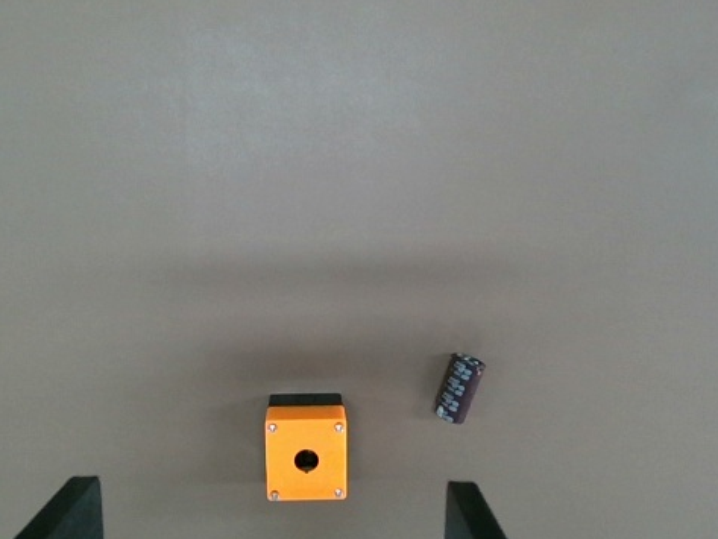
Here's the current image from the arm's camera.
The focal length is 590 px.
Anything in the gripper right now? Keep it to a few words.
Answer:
nothing, jaws are open
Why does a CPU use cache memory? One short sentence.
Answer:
It keeps frequently used data close to the CPU so it can be read faster than from main RAM.
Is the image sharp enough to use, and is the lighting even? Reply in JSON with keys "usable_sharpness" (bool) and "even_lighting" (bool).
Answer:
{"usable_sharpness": true, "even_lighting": false}
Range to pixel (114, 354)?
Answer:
0.546 m
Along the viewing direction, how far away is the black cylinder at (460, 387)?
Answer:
0.558 m
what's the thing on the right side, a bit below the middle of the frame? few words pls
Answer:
dark cylindrical capacitor with pale markings
